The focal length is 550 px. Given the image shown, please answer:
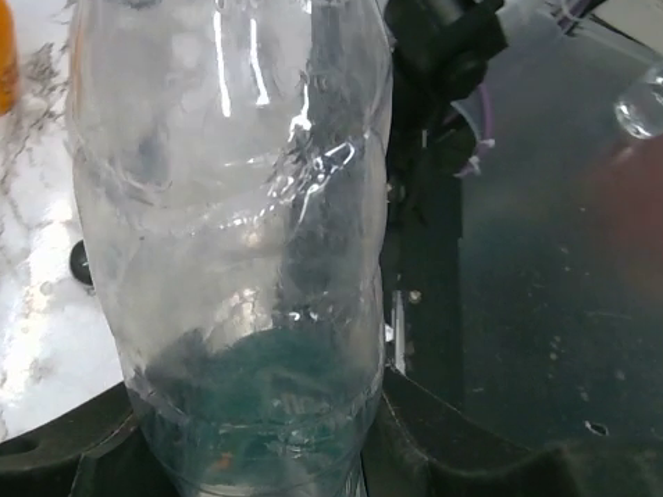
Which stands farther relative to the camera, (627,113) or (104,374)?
(627,113)

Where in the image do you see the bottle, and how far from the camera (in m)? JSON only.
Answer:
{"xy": [232, 214], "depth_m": 0.073}

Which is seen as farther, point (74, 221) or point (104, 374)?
point (74, 221)

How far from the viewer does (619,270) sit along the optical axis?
568 millimetres

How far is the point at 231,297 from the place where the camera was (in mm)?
74

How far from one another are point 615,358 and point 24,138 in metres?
0.529

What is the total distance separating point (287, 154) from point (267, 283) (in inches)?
0.70

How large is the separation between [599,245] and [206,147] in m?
0.578

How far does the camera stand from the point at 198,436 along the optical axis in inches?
3.04

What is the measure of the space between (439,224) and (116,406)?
427 millimetres

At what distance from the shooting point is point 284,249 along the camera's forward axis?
75 mm

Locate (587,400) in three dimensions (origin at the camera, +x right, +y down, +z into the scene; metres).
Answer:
(0.221, 0.132, 0.477)

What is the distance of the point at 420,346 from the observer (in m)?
0.428

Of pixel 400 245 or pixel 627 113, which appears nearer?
pixel 400 245

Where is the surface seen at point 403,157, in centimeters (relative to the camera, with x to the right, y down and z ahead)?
(6.4, -8.1, 49.6)

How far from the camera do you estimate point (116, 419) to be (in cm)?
8.3

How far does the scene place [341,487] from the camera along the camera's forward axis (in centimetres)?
8.5

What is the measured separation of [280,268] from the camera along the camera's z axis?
0.246 feet
